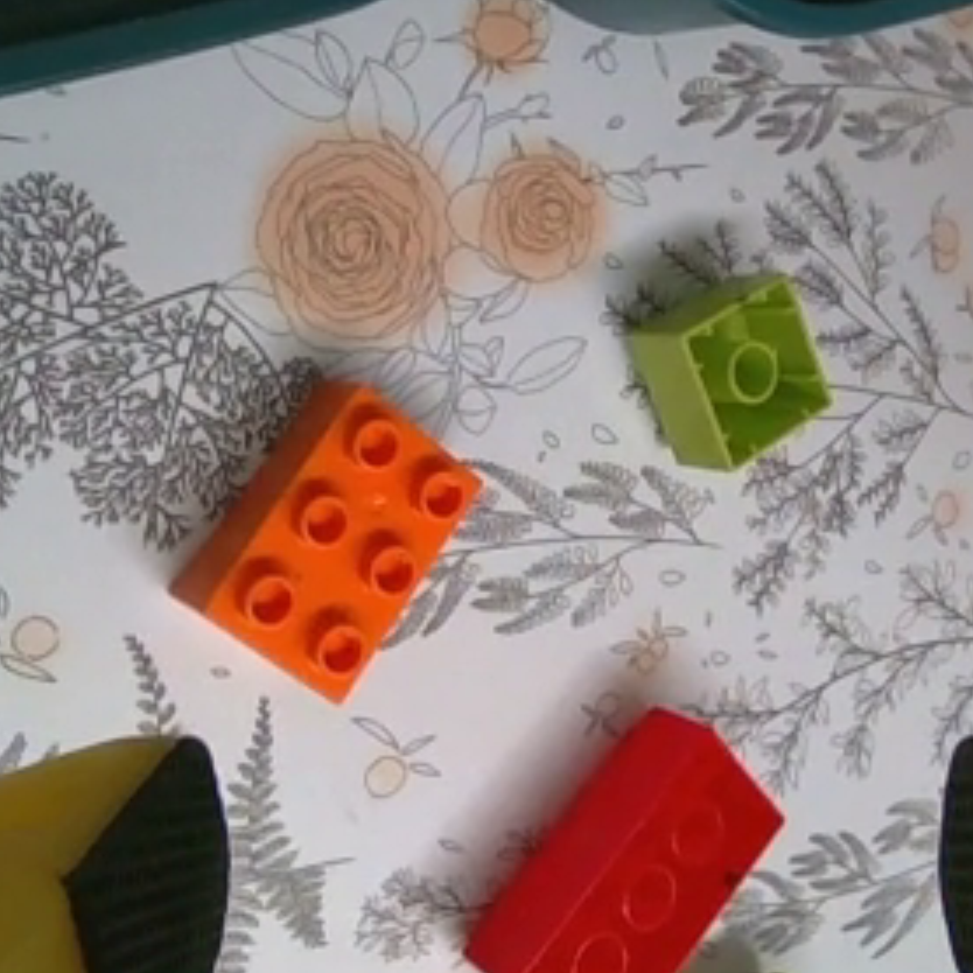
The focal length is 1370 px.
If the camera had to face away from the green lego located at 733,369, which way would it rotate, right or left? Left.
If the green lego located at 733,369 were knocked straight sideways toward the farther of the photo's left and right edges, which edge would it head for, right or left? Left.
